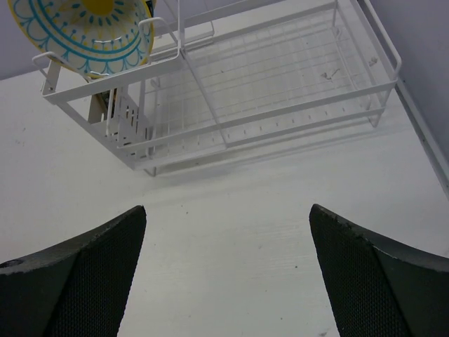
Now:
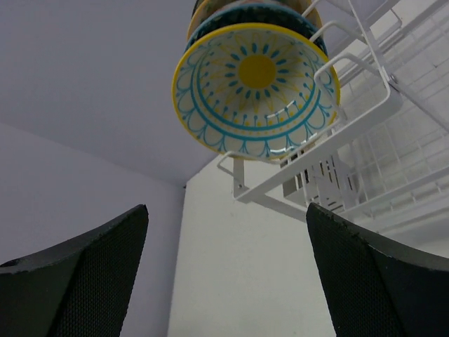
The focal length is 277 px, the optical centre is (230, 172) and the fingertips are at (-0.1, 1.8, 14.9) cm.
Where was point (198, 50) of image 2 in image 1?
out of view
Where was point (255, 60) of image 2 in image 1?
out of view
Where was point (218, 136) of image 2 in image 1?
[43, 34]
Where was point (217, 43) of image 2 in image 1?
out of view
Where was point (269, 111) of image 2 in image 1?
[97, 37]
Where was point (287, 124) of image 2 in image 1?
[110, 54]
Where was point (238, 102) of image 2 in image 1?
[71, 16]
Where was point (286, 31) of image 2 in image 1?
out of view
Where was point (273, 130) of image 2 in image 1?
[97, 54]
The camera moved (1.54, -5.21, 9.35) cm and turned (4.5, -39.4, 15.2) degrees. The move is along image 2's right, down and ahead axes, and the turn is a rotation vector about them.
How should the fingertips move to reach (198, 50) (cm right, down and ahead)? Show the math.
Same point in image 1: out of view, so can't triangulate
Estimated depth: about 18.8 cm
Right of the camera = (x - centre x) * depth / focal length = (198 - 230) * 18.8 / 277 = -2.2 cm
Down from the camera = (y - centre y) * depth / focal length = (50 - 172) * 18.8 / 277 = -8.3 cm
From the fingertips = (right, down, depth) - fingertips = (-2.2, -8.3, 18.8) - (-0.1, 1.8, 14.9) = (-2.1, -10.1, 3.9) cm
If I closed now, would that point be between the fingertips? no
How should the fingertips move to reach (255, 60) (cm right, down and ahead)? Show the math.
Same point in image 1: out of view, so can't triangulate
Estimated depth: about 21.9 cm
Right of the camera = (x - centre x) * depth / focal length = (255 - 230) * 21.9 / 277 = 2.0 cm
Down from the camera = (y - centre y) * depth / focal length = (60 - 172) * 21.9 / 277 = -8.9 cm
From the fingertips = (right, down, depth) - fingertips = (2.0, -8.9, 21.9) - (-0.1, 1.8, 14.9) = (2.1, -10.7, 7.0) cm
If I closed now, would that point be between the fingertips? no
